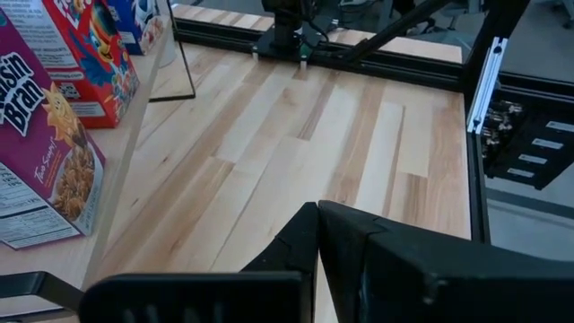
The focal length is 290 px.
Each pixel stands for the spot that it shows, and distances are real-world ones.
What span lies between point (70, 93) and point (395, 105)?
19.13 inches

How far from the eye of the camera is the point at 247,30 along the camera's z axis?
26.55 inches

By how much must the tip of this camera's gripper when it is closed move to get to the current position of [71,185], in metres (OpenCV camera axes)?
(-0.150, -0.005, 0.075)

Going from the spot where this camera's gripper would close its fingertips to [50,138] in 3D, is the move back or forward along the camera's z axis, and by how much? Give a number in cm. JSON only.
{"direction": "forward", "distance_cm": 6.1}

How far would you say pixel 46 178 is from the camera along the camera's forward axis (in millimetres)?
160

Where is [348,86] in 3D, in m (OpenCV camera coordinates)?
(0.117, -0.154, 0.578)

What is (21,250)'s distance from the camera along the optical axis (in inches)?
7.23

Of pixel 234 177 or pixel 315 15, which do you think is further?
pixel 315 15

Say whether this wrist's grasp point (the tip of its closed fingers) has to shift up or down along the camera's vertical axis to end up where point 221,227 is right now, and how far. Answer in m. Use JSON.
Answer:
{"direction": "down", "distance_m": 0.061}

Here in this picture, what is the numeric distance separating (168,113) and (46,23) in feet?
1.078

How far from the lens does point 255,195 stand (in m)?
0.405

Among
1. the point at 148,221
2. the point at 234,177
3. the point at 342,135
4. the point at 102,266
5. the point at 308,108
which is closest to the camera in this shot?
the point at 102,266

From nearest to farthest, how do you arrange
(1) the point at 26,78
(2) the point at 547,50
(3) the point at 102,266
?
(1) the point at 26,78, (3) the point at 102,266, (2) the point at 547,50

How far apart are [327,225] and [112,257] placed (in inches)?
13.49

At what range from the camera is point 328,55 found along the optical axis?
0.607m

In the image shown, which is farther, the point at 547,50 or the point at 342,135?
the point at 547,50

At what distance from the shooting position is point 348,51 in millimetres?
591

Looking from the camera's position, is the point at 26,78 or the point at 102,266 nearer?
the point at 26,78

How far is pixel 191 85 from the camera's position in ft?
1.852

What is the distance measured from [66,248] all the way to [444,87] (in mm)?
628

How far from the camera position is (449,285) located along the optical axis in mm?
35

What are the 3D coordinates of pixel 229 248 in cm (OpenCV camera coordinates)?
(-7.3, 10.2, 35.1)

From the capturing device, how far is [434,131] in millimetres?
493

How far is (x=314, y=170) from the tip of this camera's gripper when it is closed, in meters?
0.328

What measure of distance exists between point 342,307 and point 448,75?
2.037ft

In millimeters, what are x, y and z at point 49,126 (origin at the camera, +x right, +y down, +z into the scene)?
(-144, -22, 172)

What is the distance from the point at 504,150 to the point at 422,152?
31.5cm
